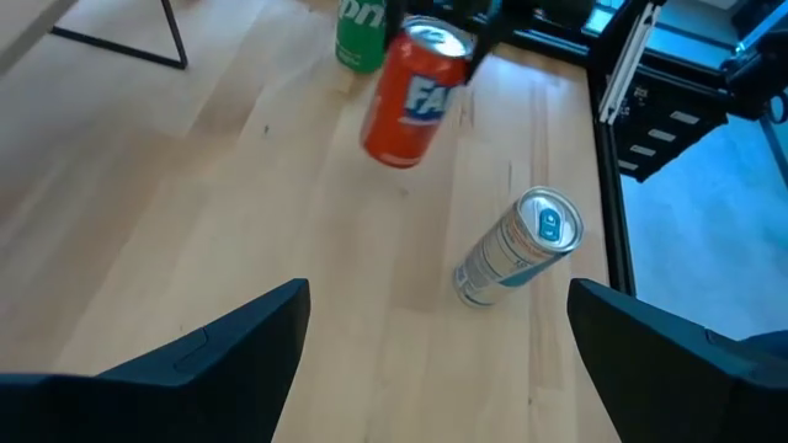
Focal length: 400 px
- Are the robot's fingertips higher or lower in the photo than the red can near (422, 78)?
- Lower.
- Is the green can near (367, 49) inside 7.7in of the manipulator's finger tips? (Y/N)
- N.
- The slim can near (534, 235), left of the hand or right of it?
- Right.
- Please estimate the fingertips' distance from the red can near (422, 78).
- Around 23.9cm.
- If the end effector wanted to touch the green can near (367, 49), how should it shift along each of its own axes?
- 4.7cm to the left, 9.0cm up and 40.7cm forward.
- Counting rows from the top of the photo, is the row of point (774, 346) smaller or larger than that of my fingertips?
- Larger.
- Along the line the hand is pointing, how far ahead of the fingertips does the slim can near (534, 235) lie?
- Around 16.0cm.
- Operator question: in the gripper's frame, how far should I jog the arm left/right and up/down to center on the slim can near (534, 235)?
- 8.4cm to the right and 4.5cm down.
